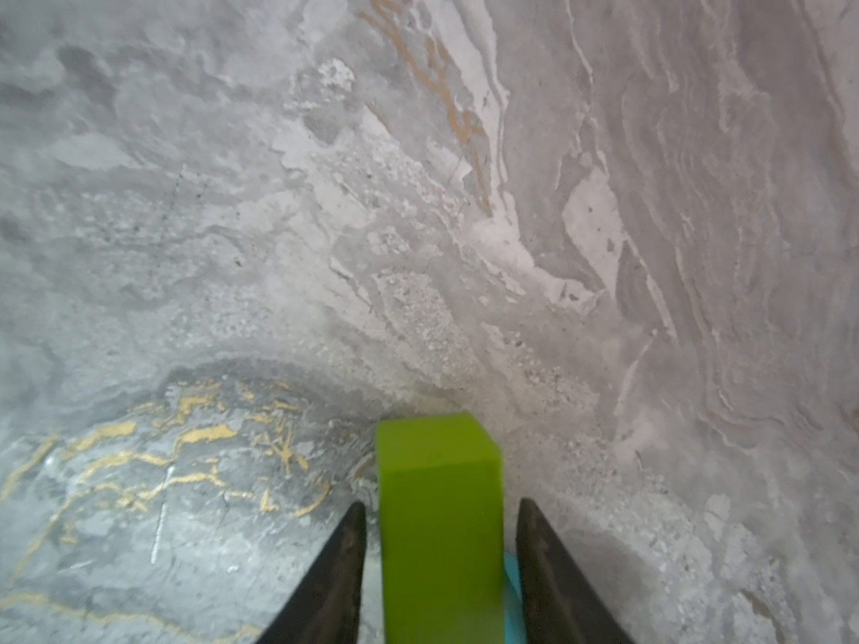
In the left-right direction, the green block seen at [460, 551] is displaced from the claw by 0.1 inches right.
